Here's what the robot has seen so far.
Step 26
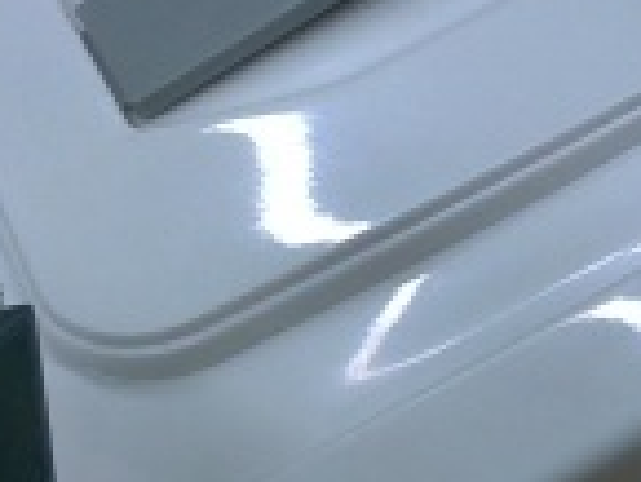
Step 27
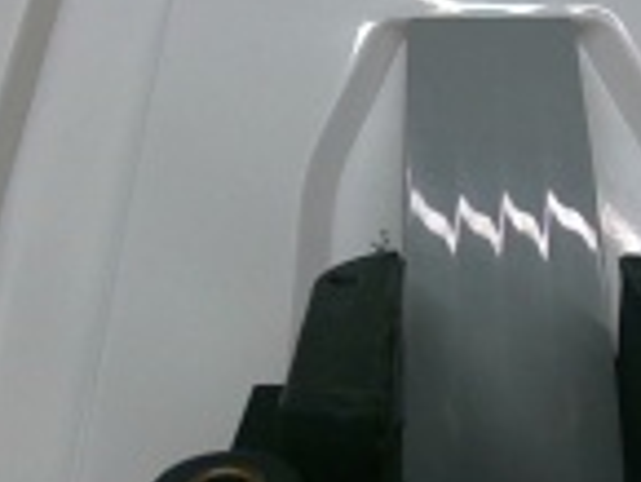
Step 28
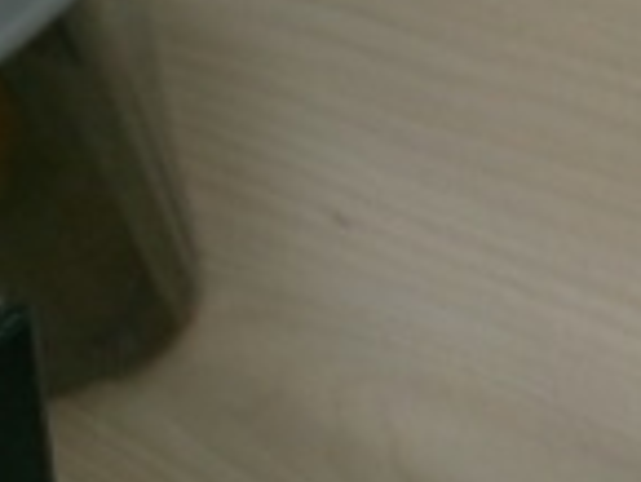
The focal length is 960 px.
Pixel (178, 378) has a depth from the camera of 10 inches.
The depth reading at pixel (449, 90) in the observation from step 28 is 11 inches.
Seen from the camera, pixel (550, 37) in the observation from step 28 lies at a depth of 11 inches.
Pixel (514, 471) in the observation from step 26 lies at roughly 4 inches from the camera.
